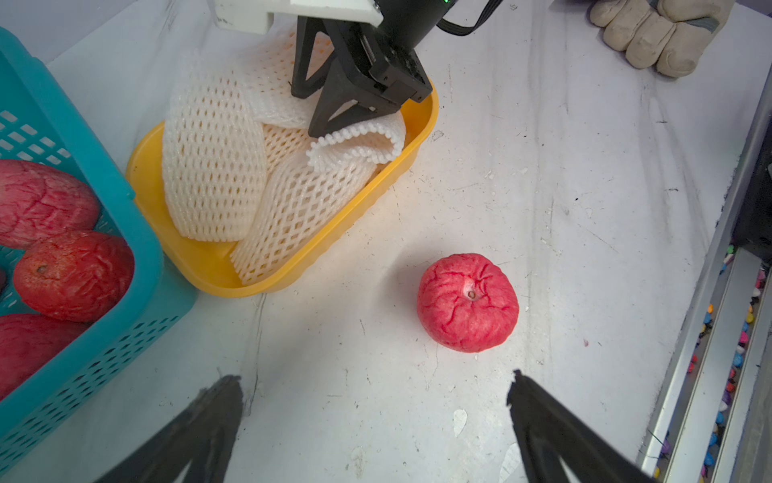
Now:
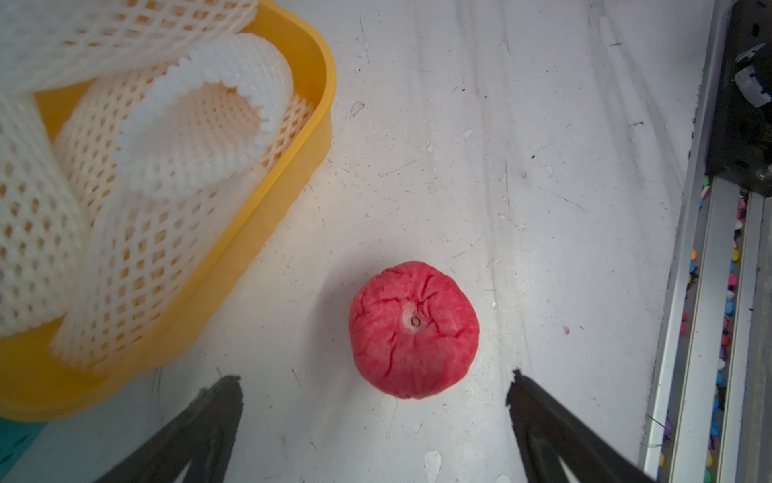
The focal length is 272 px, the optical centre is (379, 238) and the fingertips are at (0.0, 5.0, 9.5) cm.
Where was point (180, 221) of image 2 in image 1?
[319, 193]
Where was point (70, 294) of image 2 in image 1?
[244, 228]
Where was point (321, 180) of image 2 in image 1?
[402, 184]
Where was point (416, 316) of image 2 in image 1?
[473, 290]
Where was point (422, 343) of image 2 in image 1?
[477, 307]
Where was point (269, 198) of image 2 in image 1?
[375, 189]
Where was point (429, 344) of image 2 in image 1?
[482, 308]
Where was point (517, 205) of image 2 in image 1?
[558, 234]
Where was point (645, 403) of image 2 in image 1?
[647, 419]
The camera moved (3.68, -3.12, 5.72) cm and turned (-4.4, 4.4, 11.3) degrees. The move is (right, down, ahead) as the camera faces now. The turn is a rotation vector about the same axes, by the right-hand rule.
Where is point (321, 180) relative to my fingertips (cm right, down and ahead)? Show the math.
In image 1: (402, 184)
Lens distortion: small
Corrected for the turn = (402, 184) rotated by (4.4, -4.4, -11.3) degrees = (368, 161)
Shift in x = 368 - 321 = 47 px
Pixels from centre = 368 - 379 = -11 px
Depth = (focal length * move right - pixels from centre * move ahead) / shift = (272 * 3.68 - (-11) * 5.72) / 47 = (1000.96 - (-62.92)) / 47 = 1063.88 / 47 = 22.6 cm
Right of the camera ≈ -4.9 cm
Down from the camera ≈ -4.5 cm
From the fingertips = (right, down, depth) - fingertips = (-4.9, -4.5, 22.6) - (0.0, 5.0, 9.5) = (-4.9, -9.5, 13.1) cm
If I closed now, would that point be between the fingertips? no
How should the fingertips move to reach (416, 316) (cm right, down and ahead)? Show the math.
In image 1: (473, 290)
Lens distortion: small
Corrected for the turn = (473, 290) rotated by (4.4, -4.4, -11.3) degrees = (456, 251)
Shift in y = 251 - 316 = -65 px
Pixels from centre = 251 - 238 = 13 px
Depth = (focal length * move down - pixels from centre * move ahead) / shift = (272 * (-3.12) - 13 * 5.72) / (-65) = (-848.64 - 74.36) / (-65) = -923 / (-65) = 14.2 cm
Right of the camera ≈ 1.9 cm
Down from the camera ≈ 3.8 cm
From the fingertips = (right, down, depth) - fingertips = (1.9, 3.8, 14.2) - (0.0, 5.0, 9.5) = (1.9, -1.2, 4.7) cm
If I closed now, would that point be between the fingertips? no
